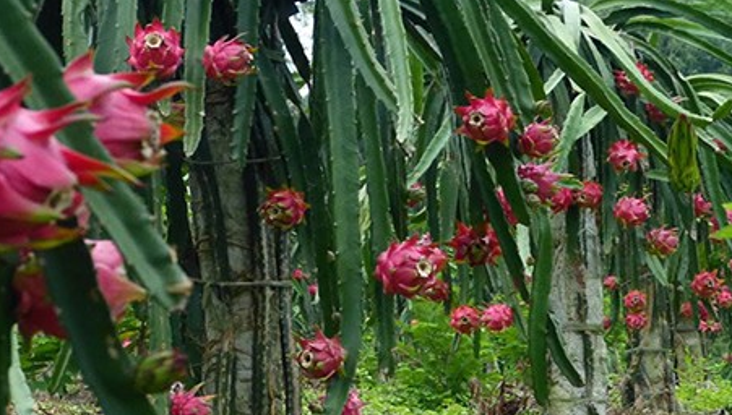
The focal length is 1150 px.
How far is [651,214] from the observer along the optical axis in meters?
4.23

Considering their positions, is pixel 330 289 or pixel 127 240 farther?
pixel 330 289

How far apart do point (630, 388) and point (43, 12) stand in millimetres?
4326

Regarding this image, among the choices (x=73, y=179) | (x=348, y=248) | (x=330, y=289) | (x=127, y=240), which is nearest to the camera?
(x=73, y=179)

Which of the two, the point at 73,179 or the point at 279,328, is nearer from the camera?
the point at 73,179

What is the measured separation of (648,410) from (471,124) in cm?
393

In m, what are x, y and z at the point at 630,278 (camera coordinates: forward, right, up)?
(4.15, 0.95, -0.25)

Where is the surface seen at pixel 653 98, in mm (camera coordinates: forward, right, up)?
(1966, 487, 186)

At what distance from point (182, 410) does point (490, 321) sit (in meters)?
1.33

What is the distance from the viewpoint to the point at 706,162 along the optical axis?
9.25 feet

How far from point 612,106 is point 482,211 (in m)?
0.26

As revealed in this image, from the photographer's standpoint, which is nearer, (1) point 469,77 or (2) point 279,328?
(1) point 469,77

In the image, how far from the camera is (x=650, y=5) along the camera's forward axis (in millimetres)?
3507

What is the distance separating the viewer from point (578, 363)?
378 cm

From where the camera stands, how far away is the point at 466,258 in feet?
5.80

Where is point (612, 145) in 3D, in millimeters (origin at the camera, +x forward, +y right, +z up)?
(3388, 722, 183)

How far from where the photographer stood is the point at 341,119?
5.09 ft

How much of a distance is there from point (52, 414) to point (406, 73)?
5478mm

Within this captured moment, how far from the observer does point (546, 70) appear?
357cm

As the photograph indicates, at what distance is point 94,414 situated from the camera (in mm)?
6981

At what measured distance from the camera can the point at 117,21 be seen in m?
1.55

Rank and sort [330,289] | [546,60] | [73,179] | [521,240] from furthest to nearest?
[546,60] > [521,240] > [330,289] > [73,179]

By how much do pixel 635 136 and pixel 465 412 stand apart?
5219mm
